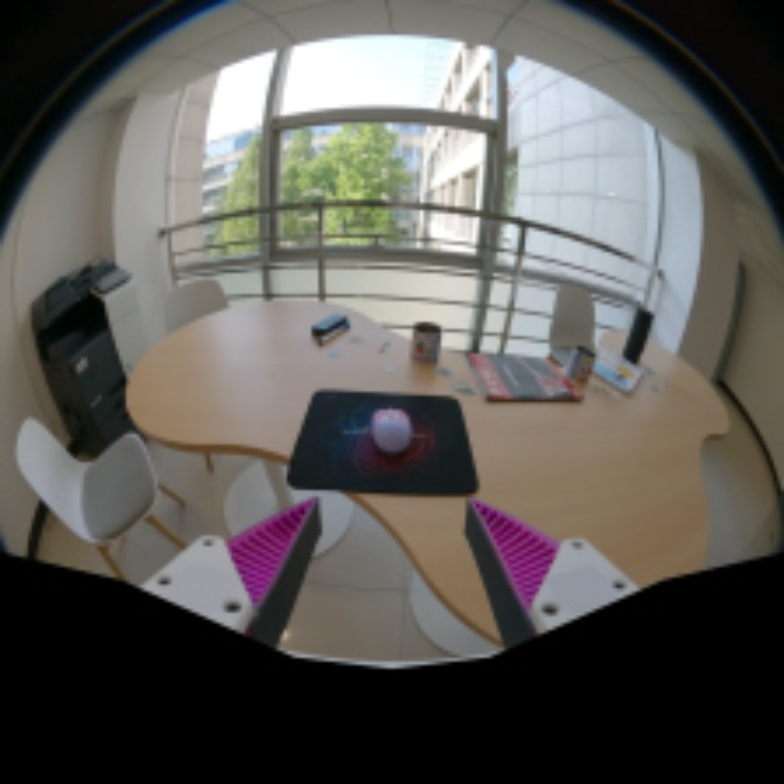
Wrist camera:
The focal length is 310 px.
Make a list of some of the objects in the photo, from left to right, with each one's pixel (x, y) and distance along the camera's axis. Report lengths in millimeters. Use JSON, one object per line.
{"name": "white chair", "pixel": [197, 299], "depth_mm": 1250}
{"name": "black mouse pad", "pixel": [334, 449], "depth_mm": 494}
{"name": "white computer mouse", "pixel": [390, 428], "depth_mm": 490}
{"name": "patterned mug", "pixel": [425, 341], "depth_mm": 716}
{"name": "red and gray magazine", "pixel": [502, 379], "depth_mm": 704}
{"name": "white chair", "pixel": [572, 323], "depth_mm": 1559}
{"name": "patterned mug", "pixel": [579, 365], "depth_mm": 707}
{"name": "black cylindrical bottle", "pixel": [642, 320], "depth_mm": 801}

